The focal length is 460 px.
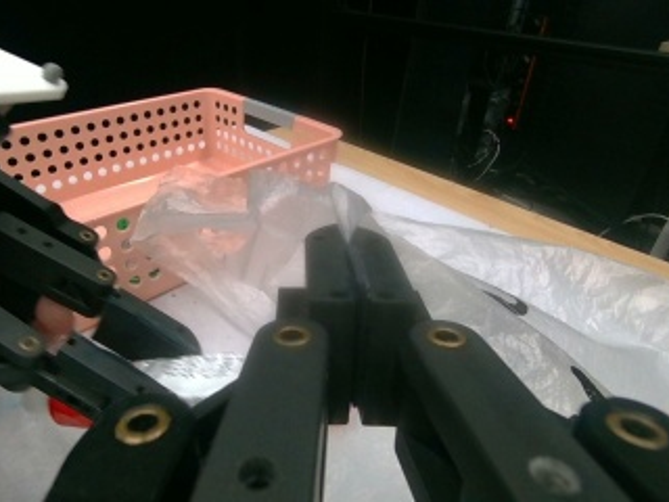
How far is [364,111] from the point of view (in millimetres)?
1507

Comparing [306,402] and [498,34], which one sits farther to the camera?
[498,34]

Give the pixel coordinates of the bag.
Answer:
(283, 214)

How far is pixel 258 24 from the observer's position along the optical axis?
126.3 centimetres

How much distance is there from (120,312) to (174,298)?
16.3 centimetres

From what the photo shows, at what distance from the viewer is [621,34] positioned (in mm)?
1623

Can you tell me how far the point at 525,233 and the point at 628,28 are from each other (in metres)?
1.590

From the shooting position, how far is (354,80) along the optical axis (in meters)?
1.470

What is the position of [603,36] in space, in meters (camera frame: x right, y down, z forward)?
(0.956, -0.766, 1.674)

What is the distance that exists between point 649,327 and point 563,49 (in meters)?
0.876

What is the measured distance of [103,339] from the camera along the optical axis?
0.175 metres

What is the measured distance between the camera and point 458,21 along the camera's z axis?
1447mm

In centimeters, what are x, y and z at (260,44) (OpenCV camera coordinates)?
(-21.5, -59.3, 129.3)

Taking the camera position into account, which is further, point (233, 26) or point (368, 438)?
point (233, 26)

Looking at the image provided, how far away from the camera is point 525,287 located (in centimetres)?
32.0

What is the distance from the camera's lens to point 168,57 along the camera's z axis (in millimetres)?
1080

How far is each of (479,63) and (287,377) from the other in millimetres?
1994

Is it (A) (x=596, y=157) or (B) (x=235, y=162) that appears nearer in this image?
(B) (x=235, y=162)
